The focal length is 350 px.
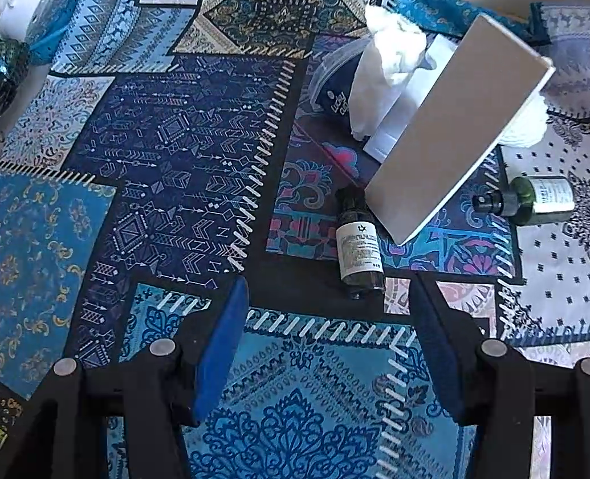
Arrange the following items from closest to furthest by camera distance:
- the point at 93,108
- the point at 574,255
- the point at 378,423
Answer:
the point at 378,423
the point at 574,255
the point at 93,108

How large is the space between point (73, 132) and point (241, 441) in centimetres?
32.0

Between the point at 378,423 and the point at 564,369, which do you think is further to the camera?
the point at 378,423

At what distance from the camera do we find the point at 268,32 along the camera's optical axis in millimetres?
355

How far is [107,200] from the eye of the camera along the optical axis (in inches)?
10.46

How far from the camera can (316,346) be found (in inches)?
8.61

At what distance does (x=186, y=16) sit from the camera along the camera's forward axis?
376 mm

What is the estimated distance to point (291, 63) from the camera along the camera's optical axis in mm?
329

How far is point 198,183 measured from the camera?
0.888 ft

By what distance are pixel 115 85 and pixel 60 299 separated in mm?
235

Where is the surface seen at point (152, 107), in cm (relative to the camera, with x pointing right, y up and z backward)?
(-14.3, 12.4, -30.8)

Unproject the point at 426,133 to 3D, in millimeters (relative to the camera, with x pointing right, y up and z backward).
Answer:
(78, 62, -191)

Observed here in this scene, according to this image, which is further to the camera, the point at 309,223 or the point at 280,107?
the point at 280,107

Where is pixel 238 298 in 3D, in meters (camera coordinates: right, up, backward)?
(-0.018, -0.020, -0.113)

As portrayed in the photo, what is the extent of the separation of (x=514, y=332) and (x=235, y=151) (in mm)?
261

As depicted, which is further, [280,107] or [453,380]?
[280,107]

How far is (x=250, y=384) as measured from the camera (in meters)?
0.21

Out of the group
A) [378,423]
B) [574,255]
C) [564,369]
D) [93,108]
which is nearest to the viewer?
[564,369]

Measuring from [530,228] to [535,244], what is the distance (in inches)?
0.61

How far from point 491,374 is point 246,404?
17.2 centimetres

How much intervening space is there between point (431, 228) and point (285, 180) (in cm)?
11.8

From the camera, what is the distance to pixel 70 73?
34.2 centimetres

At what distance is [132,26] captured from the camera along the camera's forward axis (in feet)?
1.20
